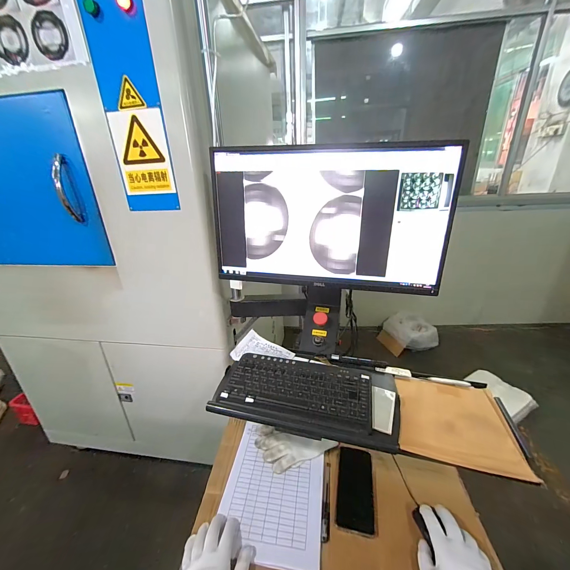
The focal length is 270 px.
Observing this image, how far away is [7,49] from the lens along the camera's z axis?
66.5 centimetres

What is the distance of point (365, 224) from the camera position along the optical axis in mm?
611

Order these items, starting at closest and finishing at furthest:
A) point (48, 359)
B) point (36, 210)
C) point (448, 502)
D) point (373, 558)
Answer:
point (373, 558) → point (448, 502) → point (48, 359) → point (36, 210)

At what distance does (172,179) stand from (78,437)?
4.371ft

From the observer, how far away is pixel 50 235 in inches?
53.22

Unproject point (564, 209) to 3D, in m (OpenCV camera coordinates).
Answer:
(1.994, -0.535, 1.920)

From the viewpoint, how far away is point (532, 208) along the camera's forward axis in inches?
81.15

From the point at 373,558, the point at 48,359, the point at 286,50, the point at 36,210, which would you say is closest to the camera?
the point at 373,558

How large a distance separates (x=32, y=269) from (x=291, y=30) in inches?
68.06

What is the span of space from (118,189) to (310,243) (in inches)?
22.47

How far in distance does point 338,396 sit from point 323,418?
0.193 feet

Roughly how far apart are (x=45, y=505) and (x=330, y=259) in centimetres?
170.3

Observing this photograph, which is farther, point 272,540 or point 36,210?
point 36,210

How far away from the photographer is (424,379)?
24.73 inches

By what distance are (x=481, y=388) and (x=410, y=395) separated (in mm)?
162

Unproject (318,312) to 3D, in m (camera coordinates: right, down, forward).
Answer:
(0.097, 0.078, 0.771)

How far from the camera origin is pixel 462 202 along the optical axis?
200.0 centimetres

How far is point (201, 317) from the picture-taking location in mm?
872

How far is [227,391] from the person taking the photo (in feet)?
1.923

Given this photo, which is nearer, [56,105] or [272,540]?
[272,540]

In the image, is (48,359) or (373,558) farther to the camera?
(48,359)

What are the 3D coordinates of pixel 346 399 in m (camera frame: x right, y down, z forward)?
(0.125, 0.234, 0.551)

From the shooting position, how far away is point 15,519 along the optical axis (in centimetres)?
115.2
